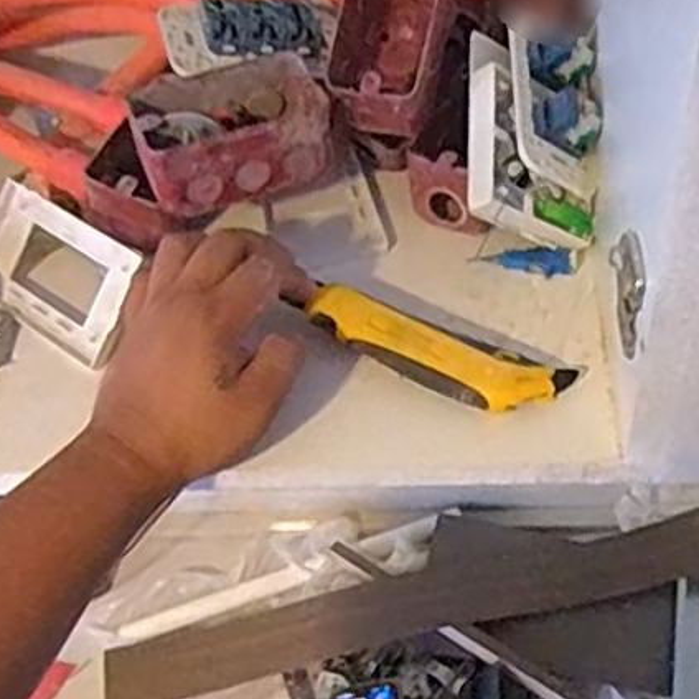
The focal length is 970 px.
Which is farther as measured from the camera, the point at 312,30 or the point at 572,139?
the point at 312,30

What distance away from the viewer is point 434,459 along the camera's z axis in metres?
0.50

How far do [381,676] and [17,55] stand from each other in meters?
0.68

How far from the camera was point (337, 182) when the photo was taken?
25.40 inches

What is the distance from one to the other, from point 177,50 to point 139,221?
0.336 feet

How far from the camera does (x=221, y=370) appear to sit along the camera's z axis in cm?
46.0

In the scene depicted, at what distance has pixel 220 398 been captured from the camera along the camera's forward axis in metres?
0.46

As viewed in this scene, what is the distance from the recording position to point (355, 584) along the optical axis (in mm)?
1081

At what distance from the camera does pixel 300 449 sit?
1.681ft

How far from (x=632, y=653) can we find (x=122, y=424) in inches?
29.36

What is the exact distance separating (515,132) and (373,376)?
6.21 inches

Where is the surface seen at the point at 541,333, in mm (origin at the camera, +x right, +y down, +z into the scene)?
(108, -9, 537)

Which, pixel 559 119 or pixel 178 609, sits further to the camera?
pixel 178 609

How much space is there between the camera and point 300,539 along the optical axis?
44.36 inches

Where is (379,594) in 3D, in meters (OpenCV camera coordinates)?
(0.035, 0.272, 1.065)

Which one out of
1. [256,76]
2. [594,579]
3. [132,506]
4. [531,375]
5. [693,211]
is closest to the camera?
[693,211]

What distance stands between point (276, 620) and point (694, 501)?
1.643 ft

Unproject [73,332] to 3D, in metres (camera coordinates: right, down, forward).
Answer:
(-0.157, -0.009, 0.576)

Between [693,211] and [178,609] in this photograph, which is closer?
[693,211]

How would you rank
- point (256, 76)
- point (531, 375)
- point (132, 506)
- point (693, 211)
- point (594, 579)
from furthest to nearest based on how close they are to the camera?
point (594, 579) > point (256, 76) > point (531, 375) > point (132, 506) > point (693, 211)

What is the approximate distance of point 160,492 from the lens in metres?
0.45

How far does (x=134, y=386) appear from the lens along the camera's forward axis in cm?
47.5

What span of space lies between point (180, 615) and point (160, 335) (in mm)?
710
